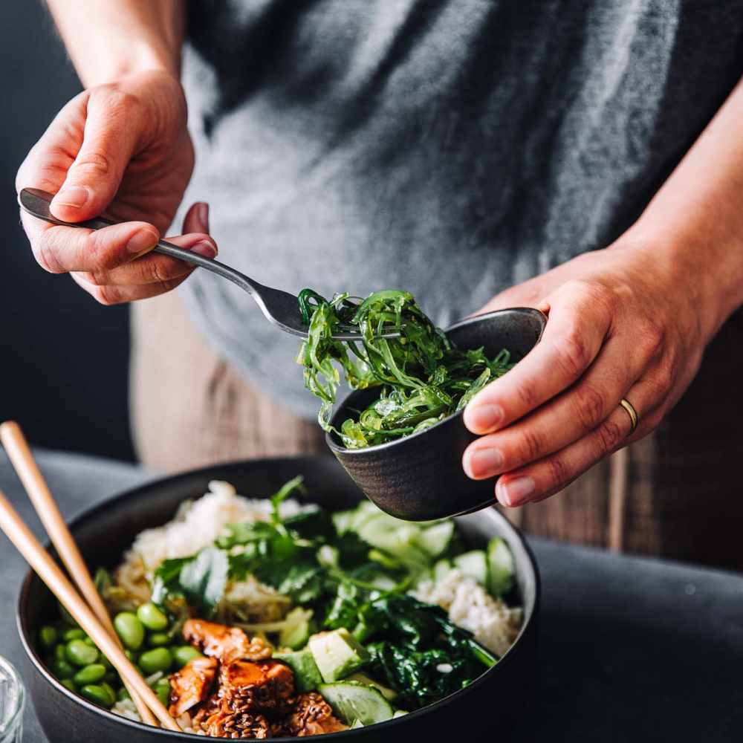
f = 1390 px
1. How far back from the lens is the fork @ [264, 295]? Roughly is fine.
About 64 cm.
2. Tell which of the small black bowl @ [438, 446] and the fork @ [264, 295] is physically bigger.
The fork is the bigger object.
